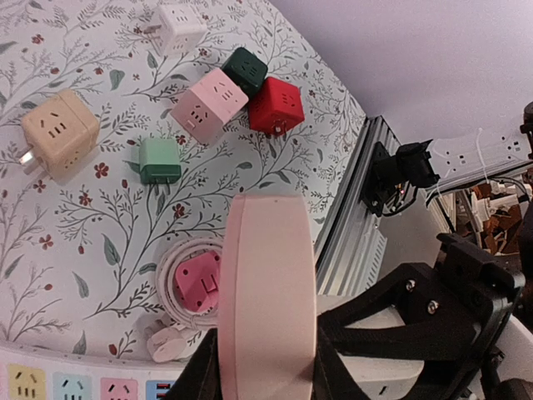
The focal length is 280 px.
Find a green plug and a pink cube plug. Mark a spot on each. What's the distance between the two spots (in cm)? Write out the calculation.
Green plug: pixel (160, 167), depth ≈ 27.8 cm
Pink cube plug: pixel (211, 102), depth ≈ 29.9 cm
Offset across the image ≈ 8.9 cm
Depth offset = 29.9 - 27.8 = 2.1 cm
Total distance = √(offset across the image² + depth offset²) = √(8.9² + 2.1²) = 9.1 cm
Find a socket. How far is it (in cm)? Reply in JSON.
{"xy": [69, 387], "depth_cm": 16.1}
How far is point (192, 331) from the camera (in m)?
0.27
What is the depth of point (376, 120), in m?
0.70
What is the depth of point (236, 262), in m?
0.08
